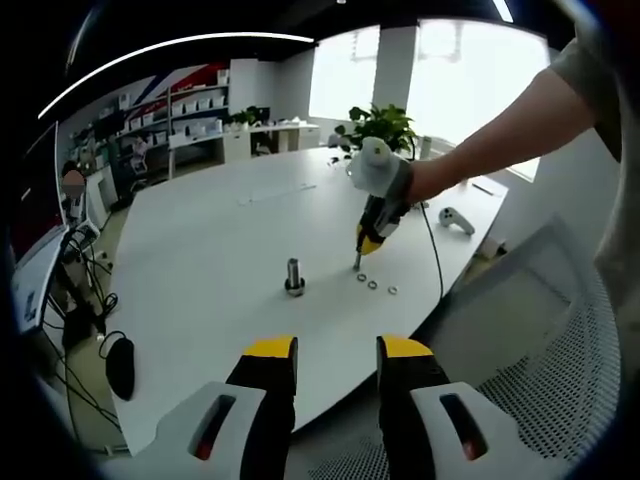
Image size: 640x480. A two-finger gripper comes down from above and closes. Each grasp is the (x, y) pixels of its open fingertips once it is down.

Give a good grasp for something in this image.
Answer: [[276, 280], [312, 272]]

